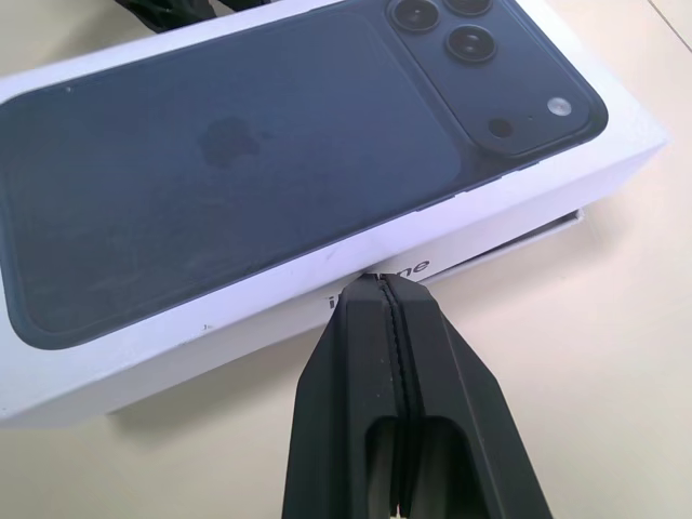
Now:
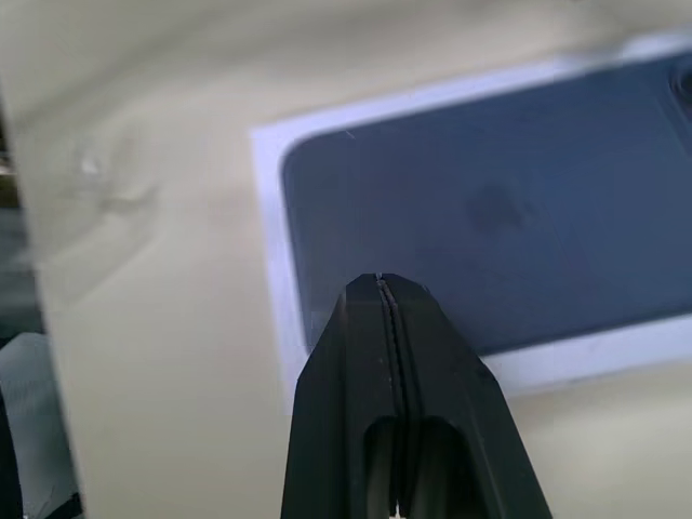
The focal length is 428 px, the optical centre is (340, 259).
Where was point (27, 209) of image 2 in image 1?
out of view
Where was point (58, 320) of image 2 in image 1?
out of view
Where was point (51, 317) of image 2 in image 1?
out of view
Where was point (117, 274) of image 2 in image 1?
out of view
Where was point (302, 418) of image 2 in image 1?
on the gripper
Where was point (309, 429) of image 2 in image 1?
on the gripper
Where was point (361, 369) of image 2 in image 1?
on the gripper
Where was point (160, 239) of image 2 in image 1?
out of view
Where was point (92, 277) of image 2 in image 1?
out of view
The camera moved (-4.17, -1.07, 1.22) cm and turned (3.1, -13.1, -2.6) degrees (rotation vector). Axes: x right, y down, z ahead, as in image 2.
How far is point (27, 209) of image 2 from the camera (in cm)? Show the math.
Same point in image 1: out of view, so can't triangulate
Depth ≈ 15.9 cm
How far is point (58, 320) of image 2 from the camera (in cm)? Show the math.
Same point in image 1: out of view, so can't triangulate
Depth ≈ 14.4 cm
